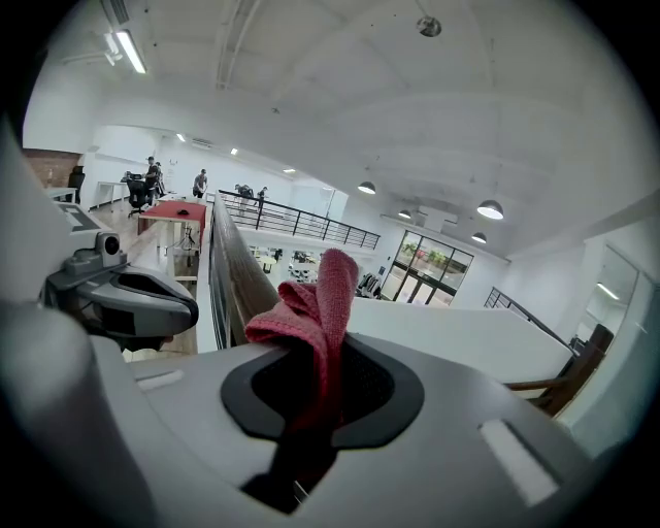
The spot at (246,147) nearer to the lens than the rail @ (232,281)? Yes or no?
No

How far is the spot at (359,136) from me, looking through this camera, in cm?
It's about 338.4 cm away.

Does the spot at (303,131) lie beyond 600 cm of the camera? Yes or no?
No

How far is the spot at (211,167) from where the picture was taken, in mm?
Roughly 5263 mm from the viewpoint.

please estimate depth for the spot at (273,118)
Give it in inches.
Looks like 111.9 in.

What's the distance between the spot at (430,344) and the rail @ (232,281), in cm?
Somewhere around 155.8 cm.

